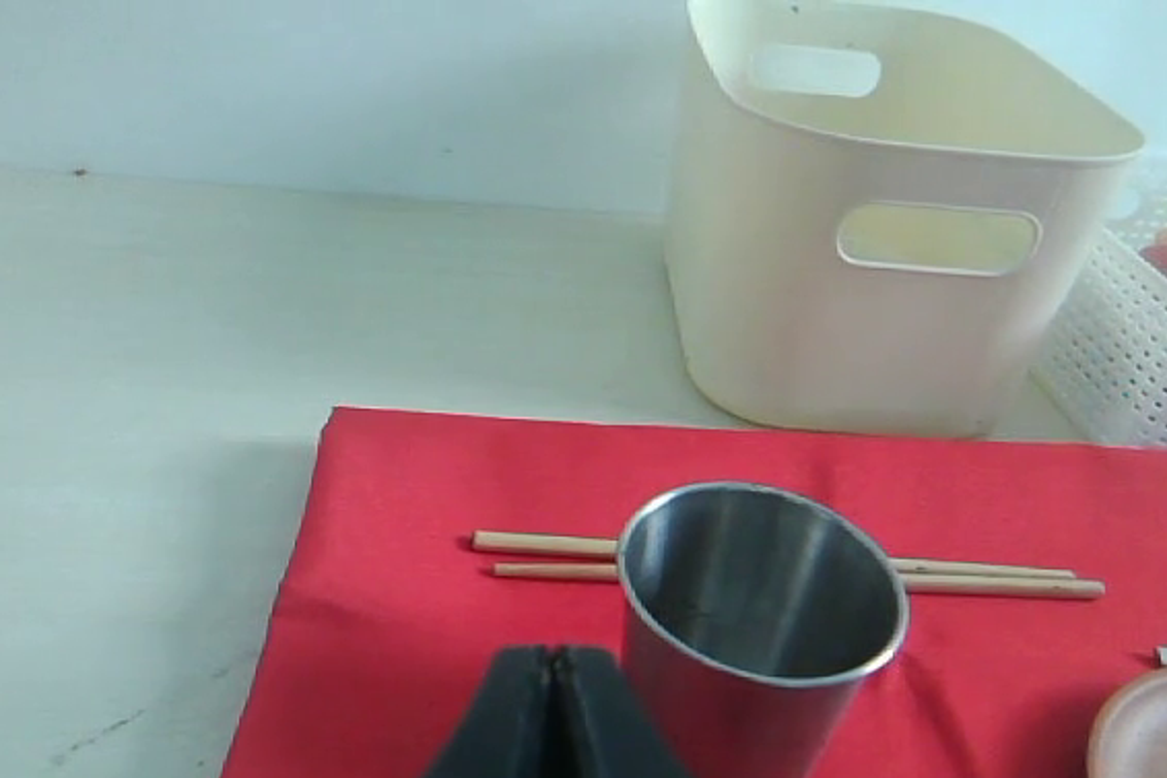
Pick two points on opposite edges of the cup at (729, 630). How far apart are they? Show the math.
Physical span ≈ 6.9 cm
Endpoints: (618, 551), (844, 711)
Span in pixels = √((844 - 618)² + (711 - 551)²) = 277 px
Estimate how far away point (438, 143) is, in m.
0.640
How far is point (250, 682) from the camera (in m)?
0.333
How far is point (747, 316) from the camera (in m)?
0.456
